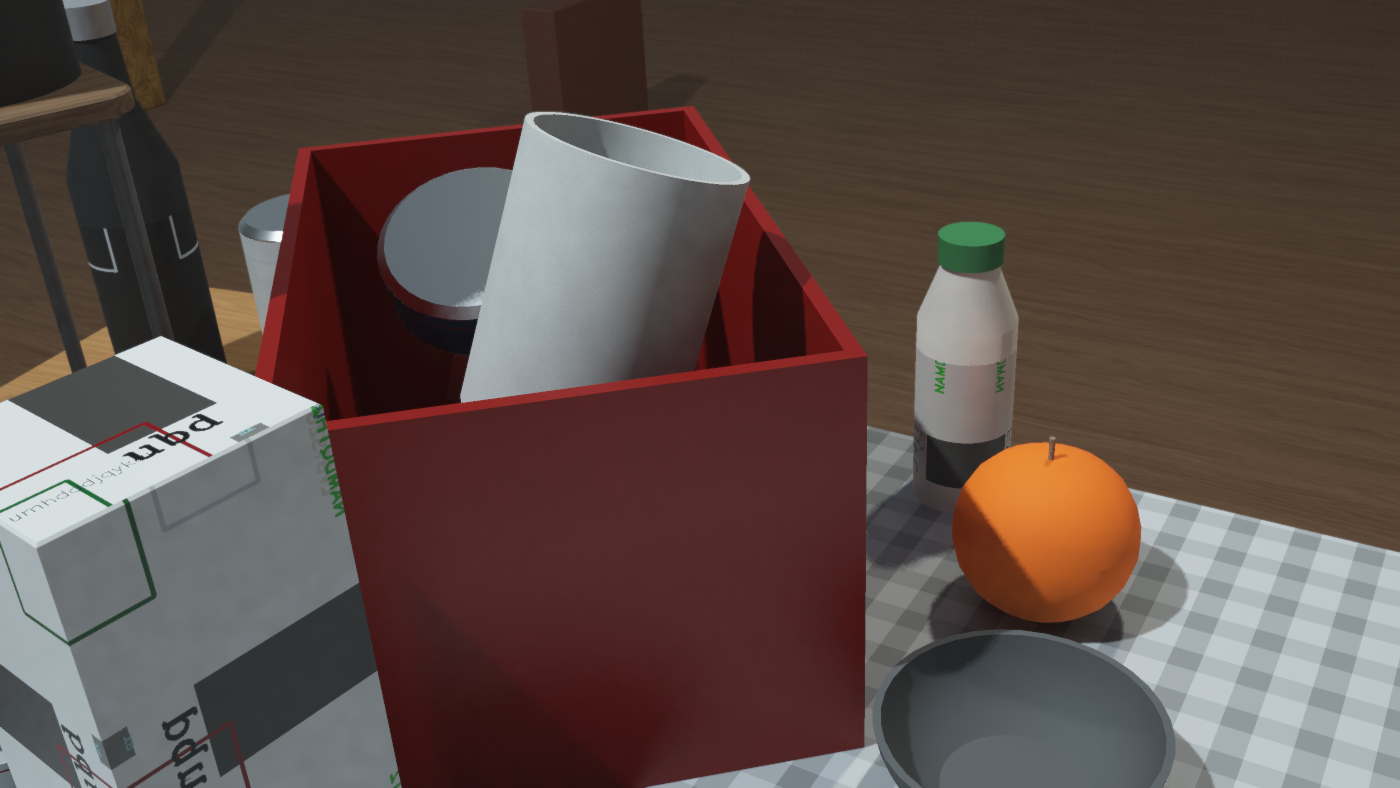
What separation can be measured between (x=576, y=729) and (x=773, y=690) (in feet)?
0.243

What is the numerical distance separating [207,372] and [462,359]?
0.816 feet

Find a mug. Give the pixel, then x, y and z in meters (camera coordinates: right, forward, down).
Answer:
(602, 258), at (-0.033, 0.465, -0.046)

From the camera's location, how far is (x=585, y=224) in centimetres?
46.2

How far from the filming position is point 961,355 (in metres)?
0.630

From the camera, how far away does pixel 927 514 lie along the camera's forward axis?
0.672 m

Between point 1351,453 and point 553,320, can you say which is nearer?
point 553,320

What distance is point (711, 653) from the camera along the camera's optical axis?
496 millimetres

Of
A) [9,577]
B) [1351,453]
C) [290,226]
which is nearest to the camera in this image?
[9,577]

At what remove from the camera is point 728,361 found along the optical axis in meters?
0.678

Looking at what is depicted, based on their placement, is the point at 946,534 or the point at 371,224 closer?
the point at 946,534

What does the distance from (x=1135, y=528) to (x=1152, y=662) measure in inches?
2.19

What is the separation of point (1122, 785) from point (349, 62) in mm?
3983

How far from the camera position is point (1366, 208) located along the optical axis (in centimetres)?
269.5

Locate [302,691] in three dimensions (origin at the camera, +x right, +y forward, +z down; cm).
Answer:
(-10.7, 36.9, 8.0)

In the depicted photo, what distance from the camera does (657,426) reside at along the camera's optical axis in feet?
1.471

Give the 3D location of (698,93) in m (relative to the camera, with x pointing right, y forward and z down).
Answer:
(-0.004, 3.637, -0.796)

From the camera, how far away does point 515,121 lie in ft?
11.477
